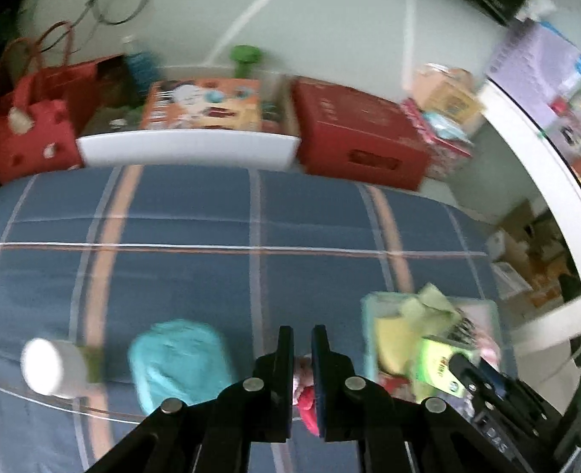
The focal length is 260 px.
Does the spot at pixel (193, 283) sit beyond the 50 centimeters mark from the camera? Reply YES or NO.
NO
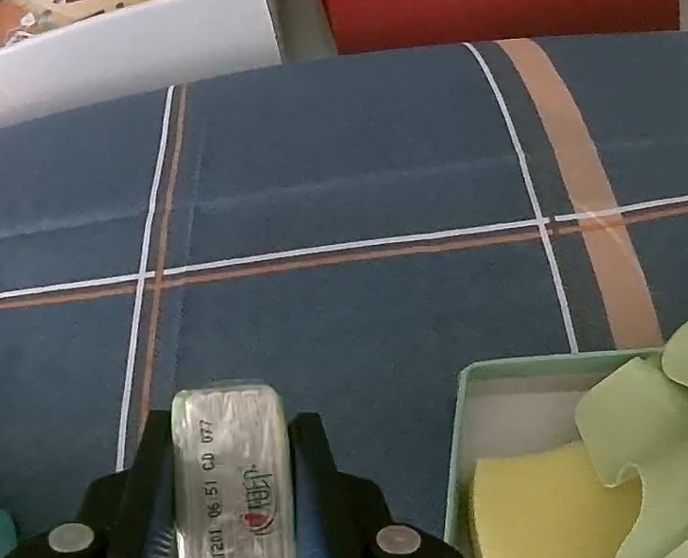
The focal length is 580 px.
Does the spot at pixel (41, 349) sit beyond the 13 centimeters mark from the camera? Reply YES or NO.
YES
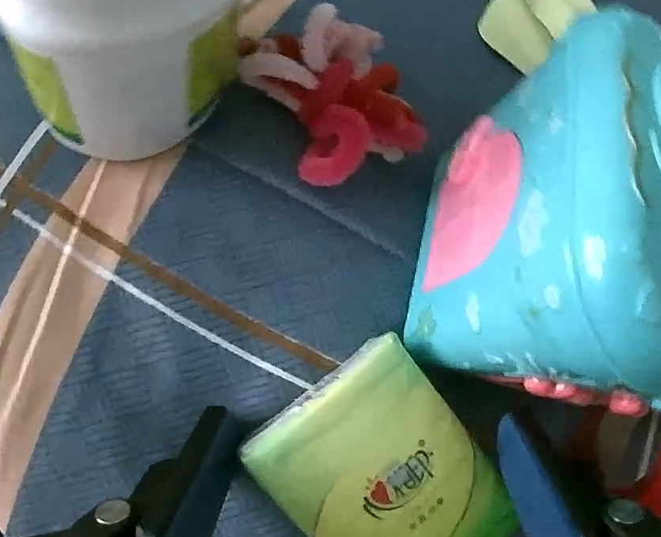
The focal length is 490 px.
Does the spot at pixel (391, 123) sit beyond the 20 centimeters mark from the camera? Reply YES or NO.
NO
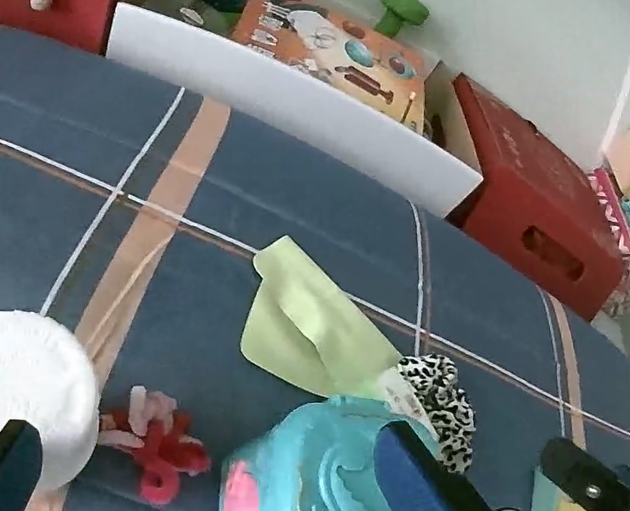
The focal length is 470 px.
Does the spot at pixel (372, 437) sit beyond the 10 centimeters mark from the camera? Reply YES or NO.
YES
